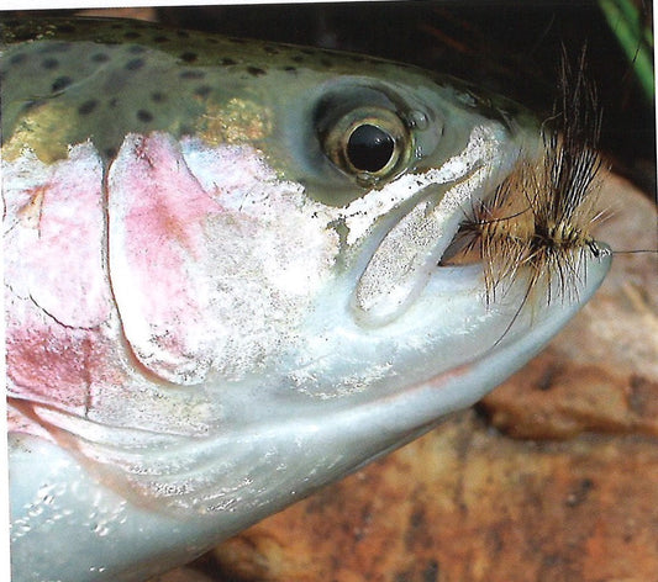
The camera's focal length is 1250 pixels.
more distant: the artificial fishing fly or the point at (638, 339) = the point at (638, 339)
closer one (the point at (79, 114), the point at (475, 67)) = the point at (79, 114)
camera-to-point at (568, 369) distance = 17.3 cm
